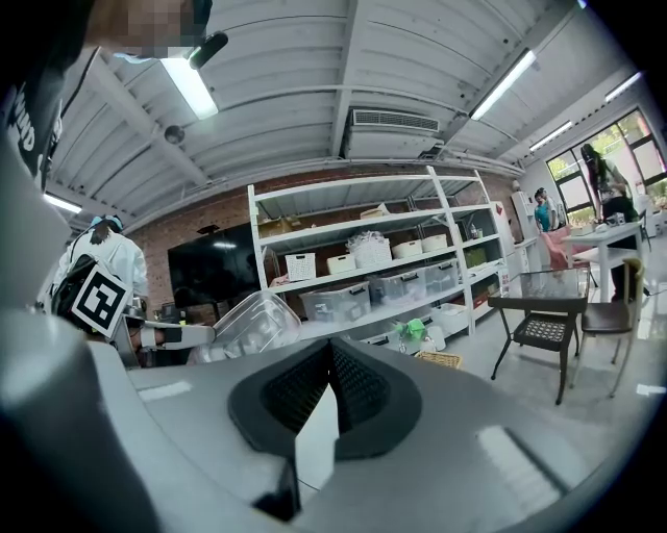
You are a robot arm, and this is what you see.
What depth would a depth sensor at the camera report for the spot at pixel (352, 268)?
Answer:
1.4 m
Depth estimate for the spot at pixel (342, 305), please.
Answer:
1.2 m
Does the spot at pixel (290, 265) or the spot at pixel (290, 177) sit farther from the camera?
Answer:
the spot at pixel (290, 177)
what is distance of the spot at pixel (422, 260) to the camera
Answer:
1.9 m
Give the depth of the spot at pixel (268, 150) relative to the camera.
Answer:
1.8 m
From where this photo was taken, how far away is the spot at pixel (371, 123)?
Answer:
1.4 m
I want to know how far the spot at pixel (290, 265) is from the spot at pixel (290, 177).
Answer:
1.4 m
